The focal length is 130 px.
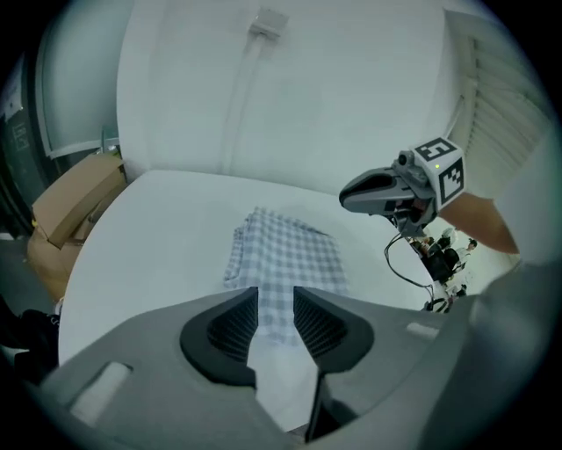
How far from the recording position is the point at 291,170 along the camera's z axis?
0.559 m

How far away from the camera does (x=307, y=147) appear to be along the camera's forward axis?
19.51 inches

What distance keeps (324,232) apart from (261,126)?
397 millimetres

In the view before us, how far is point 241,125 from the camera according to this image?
360 mm

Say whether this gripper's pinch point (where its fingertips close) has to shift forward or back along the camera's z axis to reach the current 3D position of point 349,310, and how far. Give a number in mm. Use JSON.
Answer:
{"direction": "back", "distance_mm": 47}

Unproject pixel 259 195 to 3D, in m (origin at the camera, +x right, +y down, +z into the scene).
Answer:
(-0.057, -0.084, 0.395)

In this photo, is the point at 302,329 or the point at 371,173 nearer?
the point at 302,329

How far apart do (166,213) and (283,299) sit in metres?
0.295

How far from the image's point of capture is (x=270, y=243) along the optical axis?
26.4 cm

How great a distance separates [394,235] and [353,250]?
432mm

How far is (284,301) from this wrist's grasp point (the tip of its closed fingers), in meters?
0.112

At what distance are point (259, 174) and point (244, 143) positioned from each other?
0.138 meters

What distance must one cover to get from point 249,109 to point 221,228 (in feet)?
1.216

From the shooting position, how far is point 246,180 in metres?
0.436

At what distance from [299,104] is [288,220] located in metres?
0.399

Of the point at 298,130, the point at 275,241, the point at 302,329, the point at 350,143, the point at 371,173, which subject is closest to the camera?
the point at 302,329

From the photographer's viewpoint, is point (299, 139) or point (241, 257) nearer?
point (241, 257)

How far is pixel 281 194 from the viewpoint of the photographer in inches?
17.38

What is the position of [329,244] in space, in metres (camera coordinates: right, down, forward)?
(0.132, 0.055, 0.324)

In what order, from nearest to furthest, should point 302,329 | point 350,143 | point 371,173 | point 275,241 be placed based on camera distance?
point 302,329, point 371,173, point 275,241, point 350,143

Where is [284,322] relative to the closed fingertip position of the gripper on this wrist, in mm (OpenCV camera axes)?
(3, 100, 67)

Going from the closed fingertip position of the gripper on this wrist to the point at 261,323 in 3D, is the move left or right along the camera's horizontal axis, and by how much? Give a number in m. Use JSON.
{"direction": "left", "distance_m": 0.033}

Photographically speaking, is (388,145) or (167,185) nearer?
(167,185)

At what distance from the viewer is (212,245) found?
23.0 centimetres

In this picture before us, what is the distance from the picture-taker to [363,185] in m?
0.196

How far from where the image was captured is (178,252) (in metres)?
0.196

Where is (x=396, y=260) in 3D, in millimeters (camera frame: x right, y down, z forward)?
(447, 142, 394)
